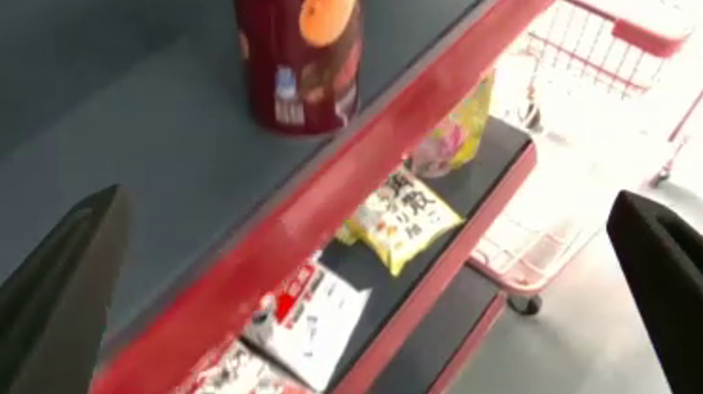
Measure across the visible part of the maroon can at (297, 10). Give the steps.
True size ≈ 6.3 cm
Edges: (235, 10), (360, 10)
Size in the image = 360 - 235 = 125 px
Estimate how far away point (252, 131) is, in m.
0.360
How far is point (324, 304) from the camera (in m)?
0.734
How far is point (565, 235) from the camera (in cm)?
136.2
